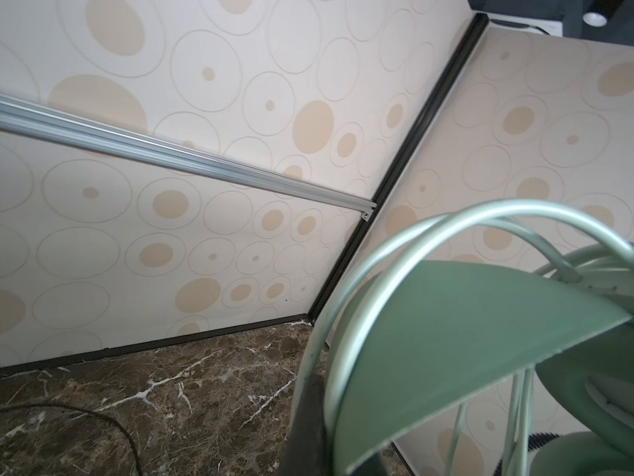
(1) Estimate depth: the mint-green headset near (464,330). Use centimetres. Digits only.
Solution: 6.9
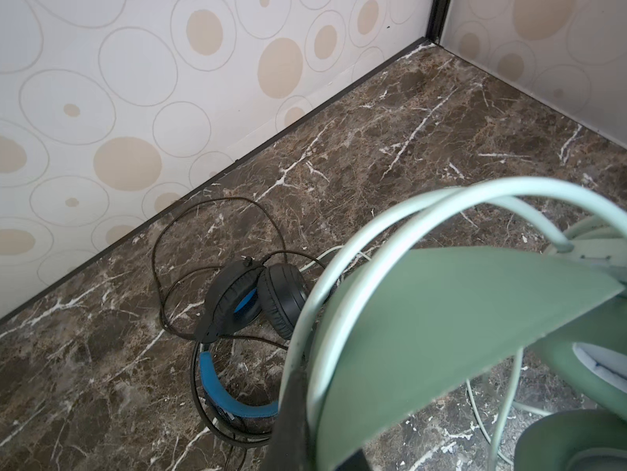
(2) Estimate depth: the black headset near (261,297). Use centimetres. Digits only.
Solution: 33.4
